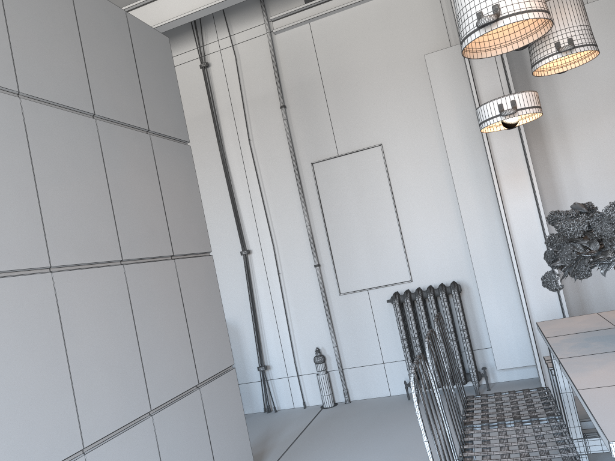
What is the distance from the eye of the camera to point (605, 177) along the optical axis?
4.34 metres

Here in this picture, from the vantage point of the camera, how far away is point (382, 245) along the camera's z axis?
5061 mm

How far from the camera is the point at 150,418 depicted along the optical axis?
9.24 ft

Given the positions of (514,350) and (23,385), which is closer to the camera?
(23,385)

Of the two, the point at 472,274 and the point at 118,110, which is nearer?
the point at 118,110

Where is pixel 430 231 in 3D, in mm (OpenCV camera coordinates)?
(1143, 8, 4931)

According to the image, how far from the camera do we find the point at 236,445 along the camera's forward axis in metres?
3.59

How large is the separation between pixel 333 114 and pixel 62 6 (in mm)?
2816

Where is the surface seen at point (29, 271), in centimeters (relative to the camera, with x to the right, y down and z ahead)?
(-120, 18, 230)

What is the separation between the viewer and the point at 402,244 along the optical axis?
5.00 metres

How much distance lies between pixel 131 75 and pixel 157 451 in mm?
2237

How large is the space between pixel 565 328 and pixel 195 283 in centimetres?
223

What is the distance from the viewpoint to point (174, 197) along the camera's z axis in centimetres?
353

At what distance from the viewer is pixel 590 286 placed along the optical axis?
14.4 feet

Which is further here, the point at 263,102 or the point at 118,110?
the point at 263,102

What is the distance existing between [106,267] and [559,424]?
2.28m

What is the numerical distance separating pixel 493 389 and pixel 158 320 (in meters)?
3.01

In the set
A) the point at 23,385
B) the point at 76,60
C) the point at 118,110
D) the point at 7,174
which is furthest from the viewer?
the point at 118,110

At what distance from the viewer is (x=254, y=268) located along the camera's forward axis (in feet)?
18.0

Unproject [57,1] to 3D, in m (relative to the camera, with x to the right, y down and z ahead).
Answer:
(-1.34, -1.22, 2.85)

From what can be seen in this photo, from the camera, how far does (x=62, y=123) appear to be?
2680 millimetres

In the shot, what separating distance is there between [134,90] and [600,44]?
3.68 metres

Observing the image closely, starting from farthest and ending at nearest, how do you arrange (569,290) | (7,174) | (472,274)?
(472,274)
(569,290)
(7,174)
